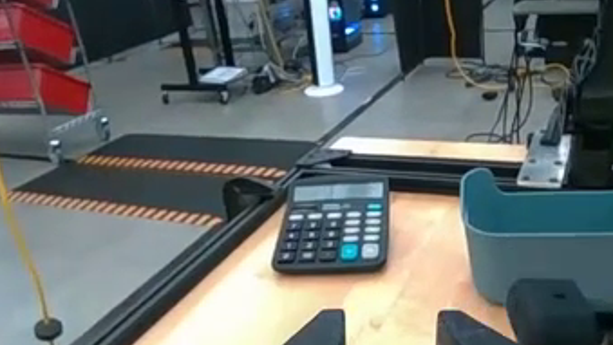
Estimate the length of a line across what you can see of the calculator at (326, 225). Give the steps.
Physical size ≈ 11.4 cm
Edge pixels: (284, 225), (387, 225)
Apparent size = 387 - 284 = 103 px
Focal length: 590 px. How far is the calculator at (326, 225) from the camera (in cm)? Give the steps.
Distance from the camera = focal length · physical size / apparent size = 590 · 11.4 / 103 = 65.3 cm
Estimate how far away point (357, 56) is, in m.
5.41
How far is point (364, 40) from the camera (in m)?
5.79
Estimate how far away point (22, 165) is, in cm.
378.4
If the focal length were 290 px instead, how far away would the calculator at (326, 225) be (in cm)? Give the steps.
Distance from the camera = focal length · physical size / apparent size = 290 · 11.4 / 103 = 32.1 cm
